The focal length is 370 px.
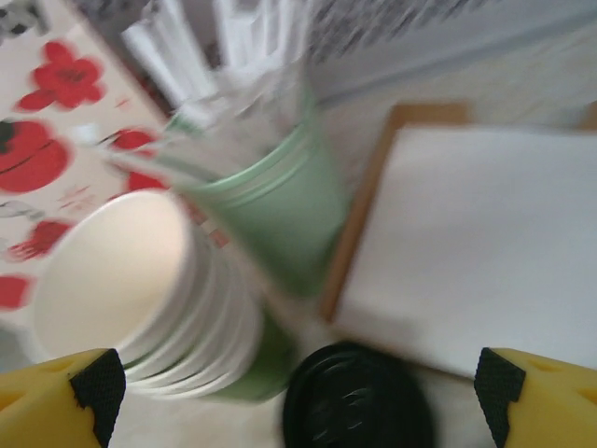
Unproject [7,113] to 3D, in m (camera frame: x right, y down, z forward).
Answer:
(-0.177, -0.070, 0.221)

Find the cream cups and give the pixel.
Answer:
[113, 281]

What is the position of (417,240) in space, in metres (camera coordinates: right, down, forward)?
(0.091, 0.009, 0.281)

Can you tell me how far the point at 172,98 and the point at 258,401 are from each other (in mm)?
226

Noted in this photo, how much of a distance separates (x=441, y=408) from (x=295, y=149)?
0.192 metres

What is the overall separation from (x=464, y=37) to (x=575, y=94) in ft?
0.476

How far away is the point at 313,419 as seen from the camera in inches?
9.25

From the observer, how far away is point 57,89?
0.227 metres

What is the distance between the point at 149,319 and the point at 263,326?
0.087 meters

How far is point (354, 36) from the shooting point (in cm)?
41.9

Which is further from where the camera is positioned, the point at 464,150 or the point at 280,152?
the point at 464,150

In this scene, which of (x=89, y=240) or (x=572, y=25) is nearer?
(x=89, y=240)

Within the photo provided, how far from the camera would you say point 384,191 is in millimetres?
316

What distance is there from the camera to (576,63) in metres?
0.355

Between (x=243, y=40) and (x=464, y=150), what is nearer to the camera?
(x=243, y=40)

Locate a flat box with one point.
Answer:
(476, 243)

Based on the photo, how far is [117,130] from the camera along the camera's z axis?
10.19 inches

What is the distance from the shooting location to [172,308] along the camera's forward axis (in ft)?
0.492

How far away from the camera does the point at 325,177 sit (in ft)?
0.783
